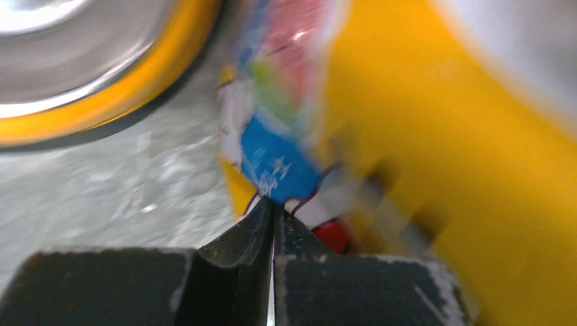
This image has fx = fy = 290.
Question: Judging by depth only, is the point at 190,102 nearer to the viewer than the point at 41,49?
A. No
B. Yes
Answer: A.

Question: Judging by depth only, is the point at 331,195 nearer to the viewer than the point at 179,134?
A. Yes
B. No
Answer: A.

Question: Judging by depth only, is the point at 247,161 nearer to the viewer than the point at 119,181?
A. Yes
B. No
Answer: A.

